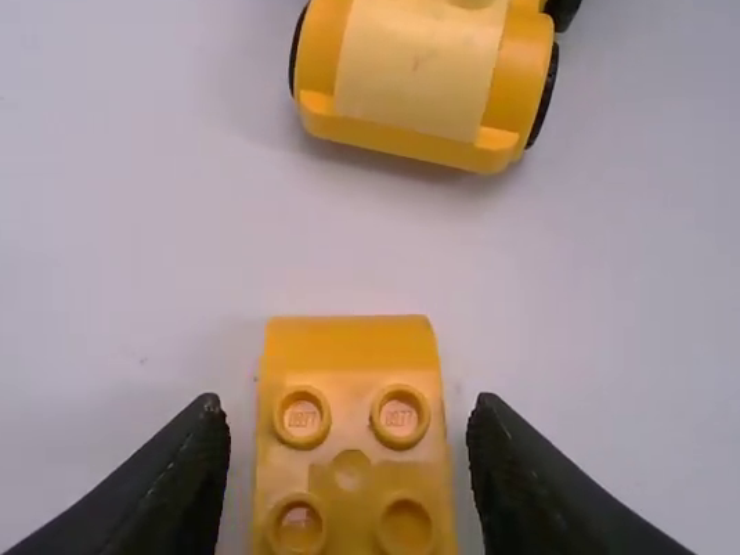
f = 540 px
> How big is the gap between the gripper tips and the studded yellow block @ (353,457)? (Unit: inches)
0.4 inches
